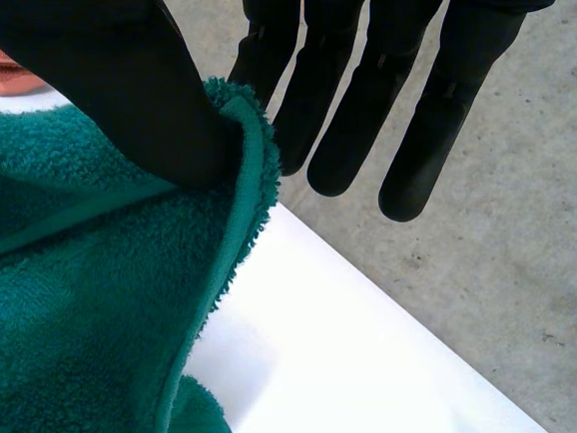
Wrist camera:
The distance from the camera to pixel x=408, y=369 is 46 cm.
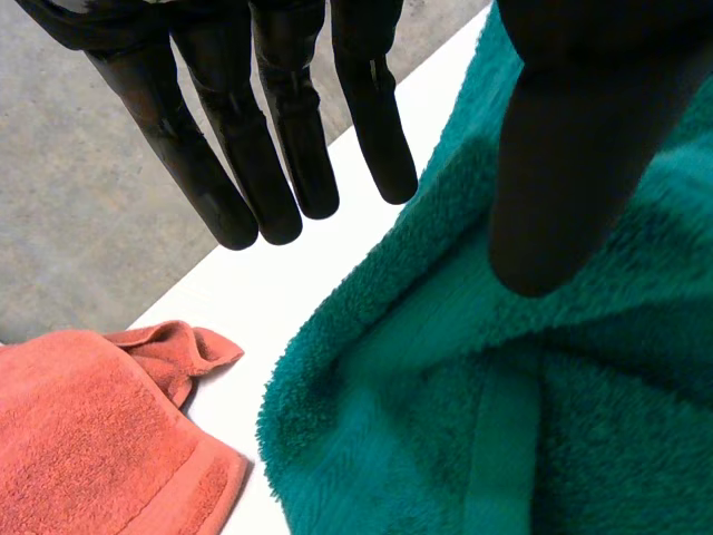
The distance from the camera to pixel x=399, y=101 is 59 cm.
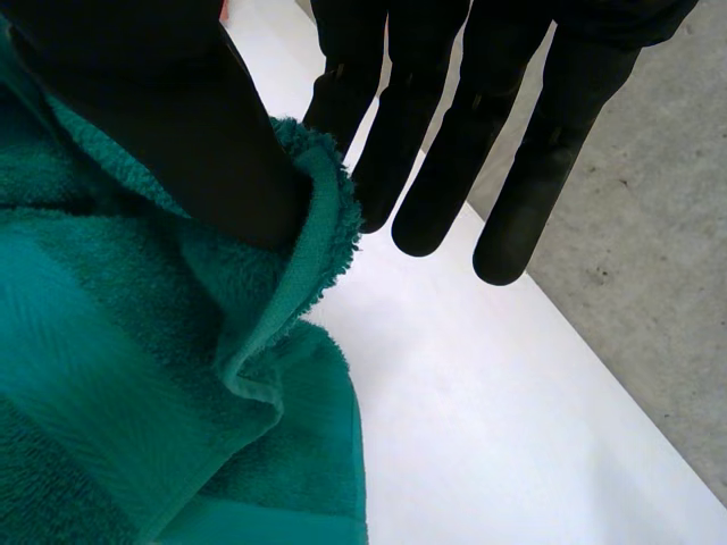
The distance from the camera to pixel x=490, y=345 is 43 cm.
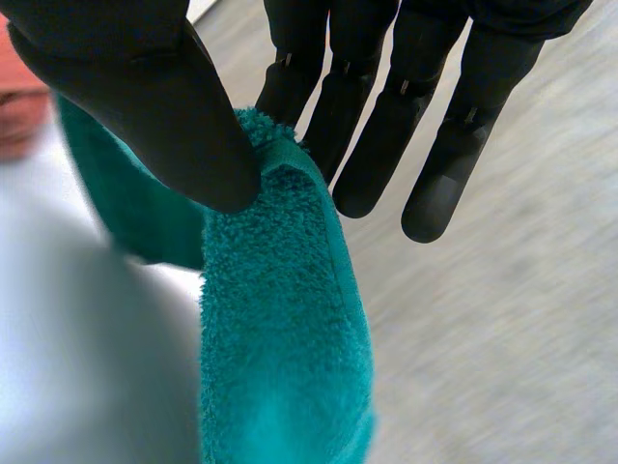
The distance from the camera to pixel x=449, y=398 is 53 cm.
